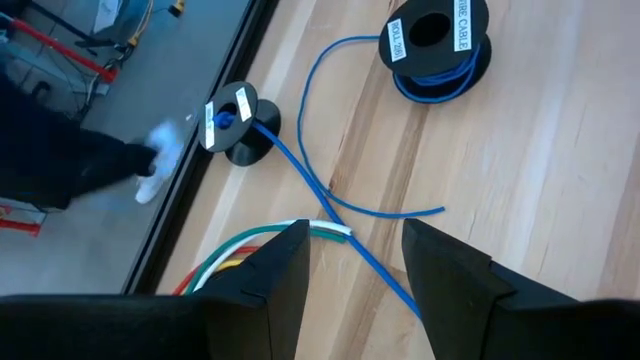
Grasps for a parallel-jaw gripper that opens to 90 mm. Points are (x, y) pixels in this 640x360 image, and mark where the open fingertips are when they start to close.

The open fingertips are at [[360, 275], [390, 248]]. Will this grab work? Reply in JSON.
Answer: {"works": false, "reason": "slips"}

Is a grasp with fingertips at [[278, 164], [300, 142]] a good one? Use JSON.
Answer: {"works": true}

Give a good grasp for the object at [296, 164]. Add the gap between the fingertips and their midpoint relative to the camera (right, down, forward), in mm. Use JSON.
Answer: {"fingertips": [[289, 173], [308, 156]], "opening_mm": 21, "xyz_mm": [-19, -14, 260]}

